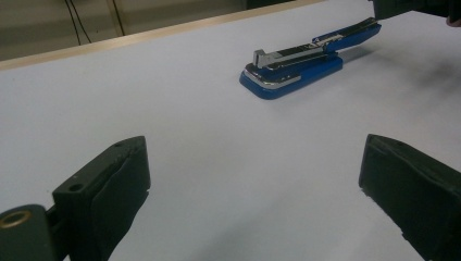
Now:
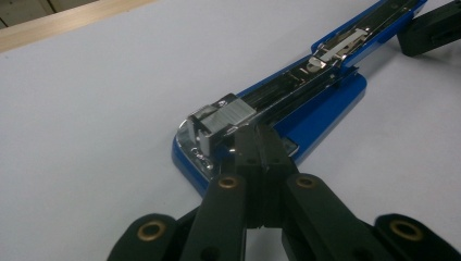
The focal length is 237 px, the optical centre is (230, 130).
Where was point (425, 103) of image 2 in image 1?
[375, 75]
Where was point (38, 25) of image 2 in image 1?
[152, 31]
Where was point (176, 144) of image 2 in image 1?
[243, 72]
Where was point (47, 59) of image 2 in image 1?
[169, 42]
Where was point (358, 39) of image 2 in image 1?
[337, 38]
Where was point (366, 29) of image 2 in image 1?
[343, 35]
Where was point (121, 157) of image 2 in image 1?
[215, 79]
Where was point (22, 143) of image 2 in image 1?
[167, 71]
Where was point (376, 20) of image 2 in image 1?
[349, 31]
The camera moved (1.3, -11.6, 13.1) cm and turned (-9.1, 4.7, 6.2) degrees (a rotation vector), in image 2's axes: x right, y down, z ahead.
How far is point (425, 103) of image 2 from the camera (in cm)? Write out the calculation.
In image 1: (375, 75)
Lens distortion: small
Corrected for the turn = (375, 75) rotated by (9.1, -4.7, -6.2) degrees = (348, 22)
Parallax in y = 22 − 103 = -81 px
Pixels from centre = 22 − 130 = -108 px
Depth = (focal length × move down − pixels from centre × move ahead) ÷ parallax = (237 × (-11.6) − (-108) × 13.1) ÷ (-81) = (-2749.2 − (-1414.8)) ÷ (-81) = -1334.4 ÷ (-81) = 16.5 cm
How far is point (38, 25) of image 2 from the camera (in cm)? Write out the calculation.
In image 1: (152, 31)
Lens distortion: small
Corrected for the turn = (152, 31) rotated by (9.1, -4.7, -6.2) degrees = (108, -10)
Parallax in x = 108 − 38 = 70 px
Pixels from centre = 108 − 230 = -122 px
Depth = (focal length × move right − pixels from centre × move ahead) ÷ parallax = (237 × 1.3 − (-122) × 13.1) ÷ 70 = (308.1 − (-1598.2)) ÷ 70 = 1906.3 ÷ 70 = 27.2 cm
